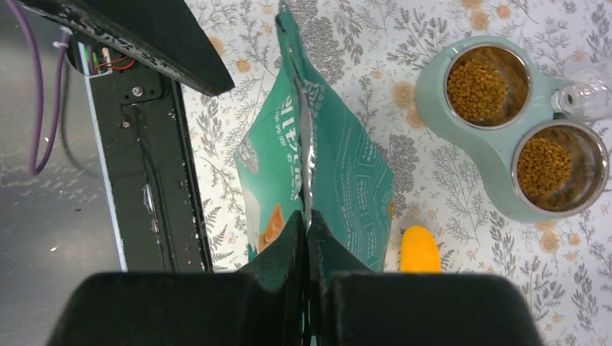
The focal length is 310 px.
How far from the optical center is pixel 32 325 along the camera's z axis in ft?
1.602

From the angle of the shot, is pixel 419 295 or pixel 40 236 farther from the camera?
pixel 40 236

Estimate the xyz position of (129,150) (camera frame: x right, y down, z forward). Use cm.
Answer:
(-27.6, -4.1, 47.7)

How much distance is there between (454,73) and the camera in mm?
448

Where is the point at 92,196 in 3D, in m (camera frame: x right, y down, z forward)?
(-0.337, 0.031, 0.481)

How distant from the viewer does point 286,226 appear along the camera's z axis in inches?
4.61

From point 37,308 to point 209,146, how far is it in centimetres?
37.4

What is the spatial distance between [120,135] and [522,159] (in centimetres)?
60.7

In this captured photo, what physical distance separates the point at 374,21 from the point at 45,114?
527 millimetres

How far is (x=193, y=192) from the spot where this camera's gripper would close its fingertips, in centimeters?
37.8

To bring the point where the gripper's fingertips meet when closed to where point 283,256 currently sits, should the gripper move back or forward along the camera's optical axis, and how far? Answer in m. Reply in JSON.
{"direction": "back", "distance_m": 0.062}

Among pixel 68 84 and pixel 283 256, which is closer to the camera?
pixel 283 256

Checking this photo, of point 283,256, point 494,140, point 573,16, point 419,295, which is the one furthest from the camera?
point 573,16

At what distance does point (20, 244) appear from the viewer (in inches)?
19.05

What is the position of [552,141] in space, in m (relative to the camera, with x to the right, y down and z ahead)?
(0.357, -0.051, 0.453)

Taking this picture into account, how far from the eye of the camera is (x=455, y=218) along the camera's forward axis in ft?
1.575

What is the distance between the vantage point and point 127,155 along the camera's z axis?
0.478 m

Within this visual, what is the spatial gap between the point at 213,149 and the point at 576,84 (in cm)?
50.6

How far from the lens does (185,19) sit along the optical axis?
0.318ft

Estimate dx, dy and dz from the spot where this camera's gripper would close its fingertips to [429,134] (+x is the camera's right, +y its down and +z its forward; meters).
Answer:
(0.186, -0.083, 0.327)

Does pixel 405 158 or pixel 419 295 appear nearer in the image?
pixel 419 295

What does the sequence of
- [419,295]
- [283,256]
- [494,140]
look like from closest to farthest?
[419,295], [283,256], [494,140]

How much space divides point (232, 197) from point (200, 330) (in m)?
0.466

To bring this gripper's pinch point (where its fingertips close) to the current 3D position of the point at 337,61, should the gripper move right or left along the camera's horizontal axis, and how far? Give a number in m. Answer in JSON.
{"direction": "right", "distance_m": 0.044}

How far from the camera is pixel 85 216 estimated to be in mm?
482

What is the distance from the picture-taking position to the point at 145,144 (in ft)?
1.568

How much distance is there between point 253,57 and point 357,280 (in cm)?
49.1
